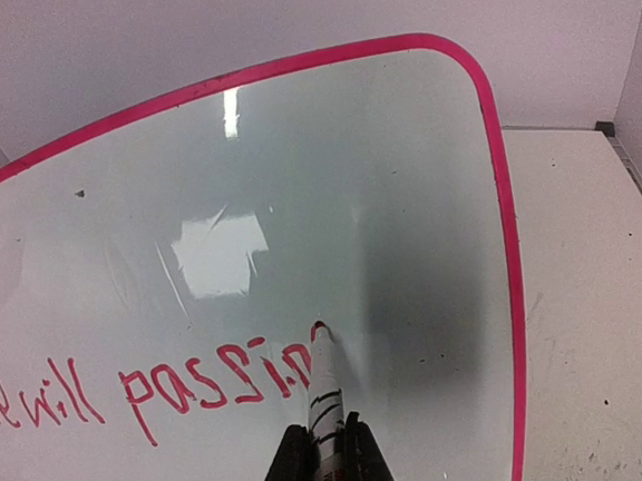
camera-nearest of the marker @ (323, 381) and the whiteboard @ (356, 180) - the marker
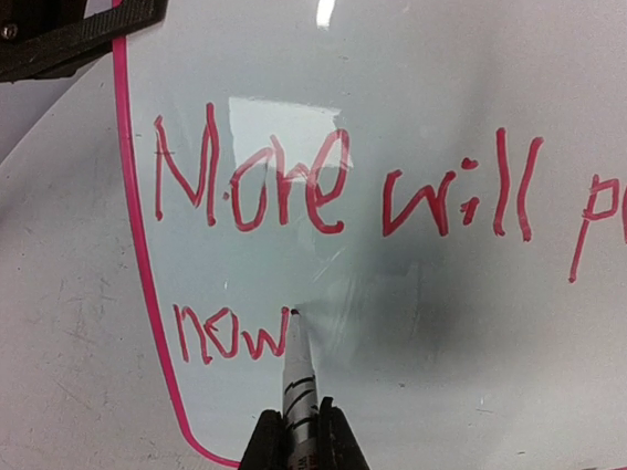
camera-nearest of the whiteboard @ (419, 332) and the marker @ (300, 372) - the marker
